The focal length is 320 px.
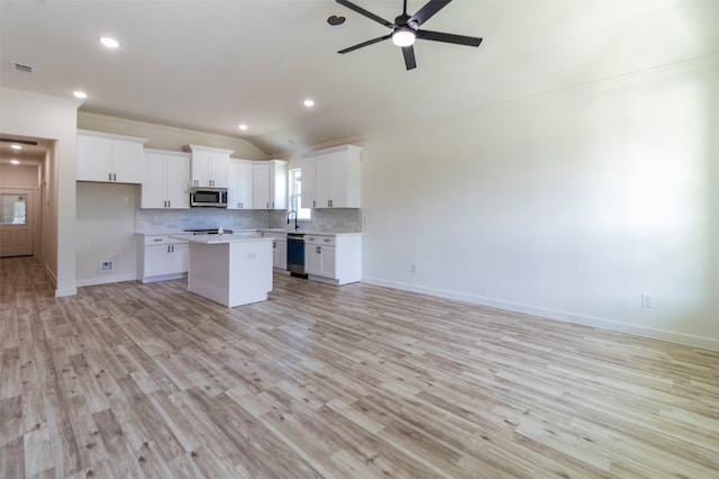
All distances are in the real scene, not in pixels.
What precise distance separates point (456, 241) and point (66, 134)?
6.12m

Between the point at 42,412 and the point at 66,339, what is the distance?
152 cm

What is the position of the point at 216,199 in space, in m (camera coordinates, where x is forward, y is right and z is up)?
(6.79, -3.01, 0.84)

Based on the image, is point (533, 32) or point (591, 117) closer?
point (533, 32)

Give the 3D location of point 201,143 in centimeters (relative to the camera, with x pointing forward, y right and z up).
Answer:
(703, -344, 209)

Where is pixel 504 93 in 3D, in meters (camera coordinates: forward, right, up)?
(4.14, 1.86, 1.86)

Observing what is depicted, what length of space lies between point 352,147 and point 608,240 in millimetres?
4145

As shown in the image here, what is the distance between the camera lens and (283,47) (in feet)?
11.6

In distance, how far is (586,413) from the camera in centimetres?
213

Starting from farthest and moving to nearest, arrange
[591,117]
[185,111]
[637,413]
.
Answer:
[185,111], [591,117], [637,413]

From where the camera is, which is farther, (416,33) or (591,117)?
(591,117)

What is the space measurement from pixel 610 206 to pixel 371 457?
145 inches

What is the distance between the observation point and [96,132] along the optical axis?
536 cm

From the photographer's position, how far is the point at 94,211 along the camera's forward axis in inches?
227

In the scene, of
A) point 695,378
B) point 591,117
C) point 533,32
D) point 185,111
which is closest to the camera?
point 695,378

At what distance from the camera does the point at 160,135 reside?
254 inches

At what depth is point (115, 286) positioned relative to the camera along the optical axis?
18.5ft

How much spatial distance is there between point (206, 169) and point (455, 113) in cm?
492

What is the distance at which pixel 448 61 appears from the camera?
145 inches

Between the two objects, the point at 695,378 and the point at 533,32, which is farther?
the point at 533,32

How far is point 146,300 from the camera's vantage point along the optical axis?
4742mm

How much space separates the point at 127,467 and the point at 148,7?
11.5ft

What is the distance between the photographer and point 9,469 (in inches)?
62.6
